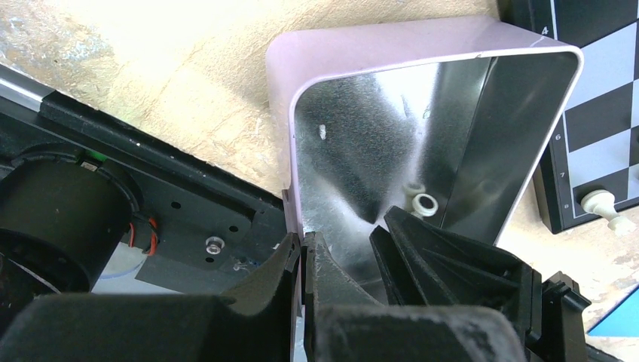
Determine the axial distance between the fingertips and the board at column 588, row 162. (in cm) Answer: 6 cm
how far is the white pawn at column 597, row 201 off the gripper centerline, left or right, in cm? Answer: right by 18 cm
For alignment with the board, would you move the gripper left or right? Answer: right
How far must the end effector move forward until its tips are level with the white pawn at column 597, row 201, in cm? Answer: 5 cm
